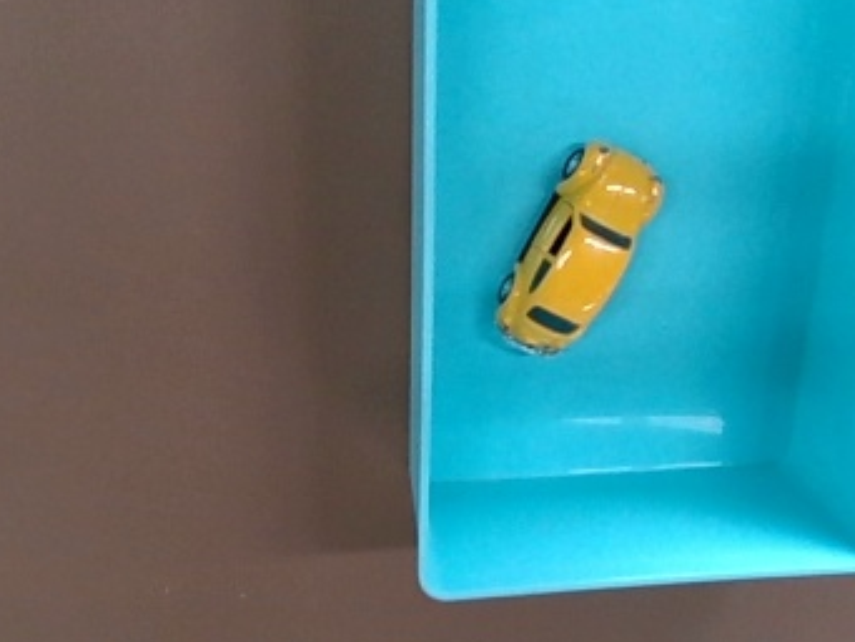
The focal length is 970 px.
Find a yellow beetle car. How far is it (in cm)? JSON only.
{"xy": [582, 249], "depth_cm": 46.4}
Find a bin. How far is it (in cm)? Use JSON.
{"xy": [771, 119], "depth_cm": 48.5}
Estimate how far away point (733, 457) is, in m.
0.557
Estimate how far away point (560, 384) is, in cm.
53.0
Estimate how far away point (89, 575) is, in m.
0.546
